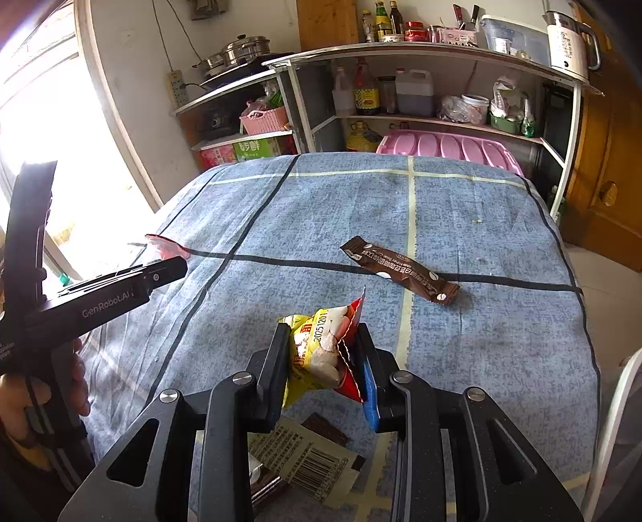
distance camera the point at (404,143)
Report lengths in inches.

It's about 32.1 in away.

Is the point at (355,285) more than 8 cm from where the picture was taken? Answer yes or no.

yes

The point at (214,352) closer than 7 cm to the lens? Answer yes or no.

no

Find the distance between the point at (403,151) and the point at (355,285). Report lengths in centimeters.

approx 76.8 cm

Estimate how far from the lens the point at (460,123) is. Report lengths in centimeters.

It's about 76.5 cm away.

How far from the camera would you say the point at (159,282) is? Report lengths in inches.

6.2 in or so.

